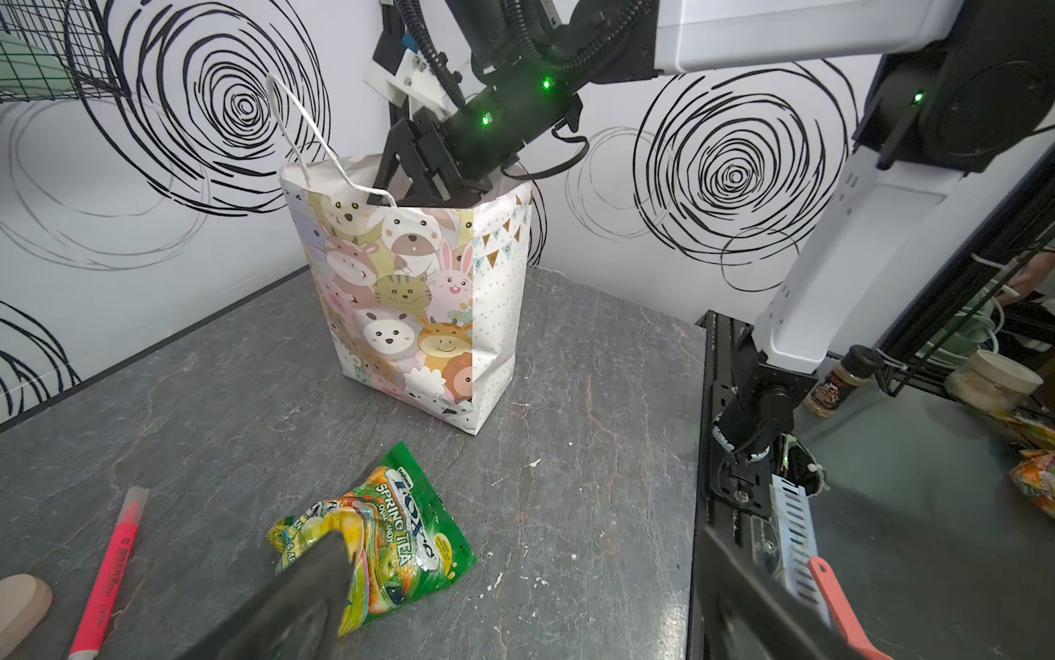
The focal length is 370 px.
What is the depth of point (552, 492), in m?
0.419
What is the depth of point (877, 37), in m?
0.241
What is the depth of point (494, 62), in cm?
29.9
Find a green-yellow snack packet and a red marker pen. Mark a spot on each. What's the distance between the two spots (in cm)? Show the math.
Green-yellow snack packet: pixel (412, 555), depth ~ 32.1 cm
Red marker pen: pixel (93, 626), depth ~ 27.8 cm
Difference across the image ~ 23.0 cm
Depth difference = 32.1 - 27.8 = 4.3 cm
Distance = sqrt(difference across the image**2 + depth difference**2) = sqrt(23.0**2 + 4.3**2) = 23.4 cm
